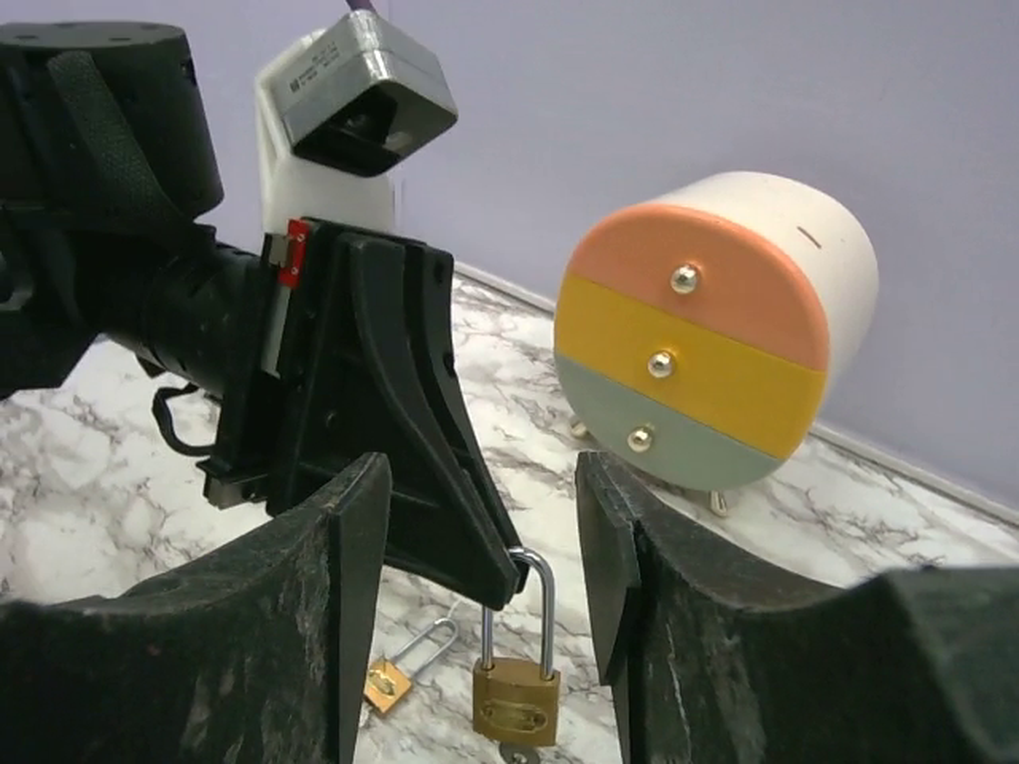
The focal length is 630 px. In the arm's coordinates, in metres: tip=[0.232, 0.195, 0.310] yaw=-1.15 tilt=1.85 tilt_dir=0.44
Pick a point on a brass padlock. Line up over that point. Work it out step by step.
Brass padlock: pixel (515, 688)
Where the gripper would land: (468, 706)
Gap right in the image ≈ 0.015 m
Gap up in the image ≈ 0.001 m
Image right, in the arm's axes = (cos(yaw), sin(yaw)) = (cos(-1.15), sin(-1.15)) = (0.408, -0.913)
Image up, in the arm's axes = (-sin(yaw), cos(yaw)) = (0.913, 0.408)
Move = gap right · image right + gap up · image up = 0.015 · (0.408, -0.913) + 0.001 · (0.913, 0.408) = (0.007, -0.013) m
Target = tip + move = (0.232, 0.195) + (0.007, -0.013) = (0.239, 0.182) m
Length of the move = √(0.007² + (-0.013)²) = 0.015 m
Lined up to begin with (within 0.02 m)? 0.015 < 0.02, so yes
